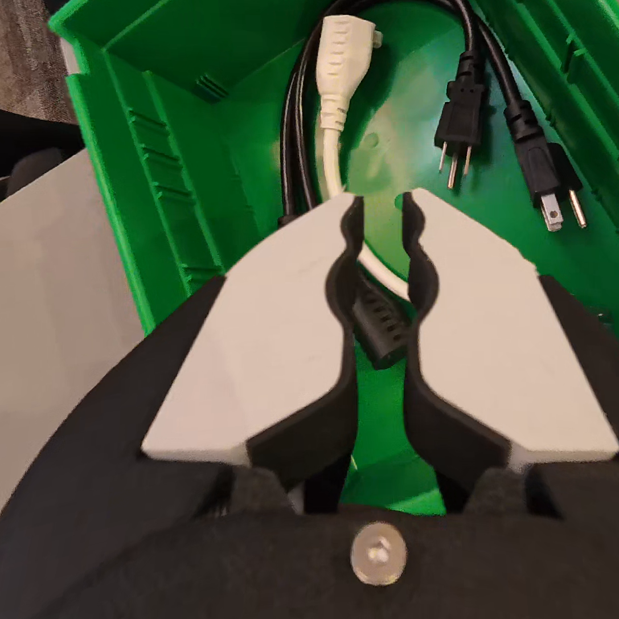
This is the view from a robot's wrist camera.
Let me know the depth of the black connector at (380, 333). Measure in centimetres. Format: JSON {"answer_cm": 23.3}
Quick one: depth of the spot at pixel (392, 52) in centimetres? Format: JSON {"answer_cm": 25.4}
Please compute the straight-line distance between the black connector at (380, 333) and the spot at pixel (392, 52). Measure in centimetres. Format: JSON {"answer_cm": 17.0}
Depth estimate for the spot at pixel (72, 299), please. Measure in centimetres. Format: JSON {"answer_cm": 53.6}
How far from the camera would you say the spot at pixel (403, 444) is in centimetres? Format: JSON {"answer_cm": 26.6}
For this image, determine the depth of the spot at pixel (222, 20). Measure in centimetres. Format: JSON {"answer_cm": 25.2}
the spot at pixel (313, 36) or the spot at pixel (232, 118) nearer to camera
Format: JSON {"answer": "spot at pixel (313, 36)"}
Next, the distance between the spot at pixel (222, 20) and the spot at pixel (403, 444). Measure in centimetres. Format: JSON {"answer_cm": 26.2}
